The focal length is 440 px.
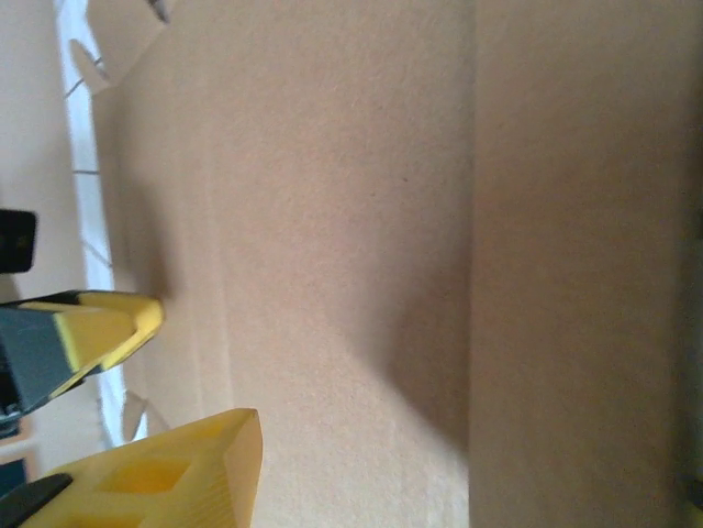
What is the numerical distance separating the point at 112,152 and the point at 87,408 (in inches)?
20.34

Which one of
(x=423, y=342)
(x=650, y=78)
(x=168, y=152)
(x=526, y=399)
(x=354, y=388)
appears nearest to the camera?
(x=650, y=78)

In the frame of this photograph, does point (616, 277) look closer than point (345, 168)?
Yes

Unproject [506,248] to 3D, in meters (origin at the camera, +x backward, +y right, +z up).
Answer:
(-0.087, 0.031, 0.004)

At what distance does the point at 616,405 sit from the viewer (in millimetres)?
73

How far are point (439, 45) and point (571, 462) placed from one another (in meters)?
0.09

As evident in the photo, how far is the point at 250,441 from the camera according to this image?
86 mm

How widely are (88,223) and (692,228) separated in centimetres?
65.2

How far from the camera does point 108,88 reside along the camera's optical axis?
37.1 cm

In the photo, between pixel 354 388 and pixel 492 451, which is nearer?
pixel 492 451

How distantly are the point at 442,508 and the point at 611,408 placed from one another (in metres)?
0.06

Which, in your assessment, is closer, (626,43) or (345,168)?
(626,43)

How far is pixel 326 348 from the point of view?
5.76 inches

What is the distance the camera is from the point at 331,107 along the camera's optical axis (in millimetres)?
128

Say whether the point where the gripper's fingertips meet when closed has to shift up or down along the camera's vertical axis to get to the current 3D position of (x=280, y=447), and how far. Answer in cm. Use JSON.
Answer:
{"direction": "down", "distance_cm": 4.2}

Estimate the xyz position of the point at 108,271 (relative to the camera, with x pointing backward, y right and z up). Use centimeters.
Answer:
(-49.3, -27.8, -0.3)

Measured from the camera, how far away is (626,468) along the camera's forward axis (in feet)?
0.21

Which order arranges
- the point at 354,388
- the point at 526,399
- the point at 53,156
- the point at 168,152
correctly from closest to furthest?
the point at 526,399 → the point at 354,388 → the point at 168,152 → the point at 53,156

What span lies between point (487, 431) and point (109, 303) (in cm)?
29.6

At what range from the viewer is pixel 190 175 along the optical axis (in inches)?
9.19

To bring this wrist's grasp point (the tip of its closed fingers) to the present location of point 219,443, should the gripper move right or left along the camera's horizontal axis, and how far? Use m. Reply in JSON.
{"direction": "left", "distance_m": 0.024}

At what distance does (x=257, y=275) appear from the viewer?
0.596 feet

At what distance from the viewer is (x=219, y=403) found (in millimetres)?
242

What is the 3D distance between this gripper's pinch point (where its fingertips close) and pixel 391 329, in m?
0.03

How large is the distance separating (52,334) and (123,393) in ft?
0.99

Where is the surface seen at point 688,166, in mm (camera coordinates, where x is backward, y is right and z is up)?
(-62, 49, 15)

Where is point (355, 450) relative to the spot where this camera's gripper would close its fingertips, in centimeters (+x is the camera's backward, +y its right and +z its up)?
(-4.7, -0.1, -2.4)
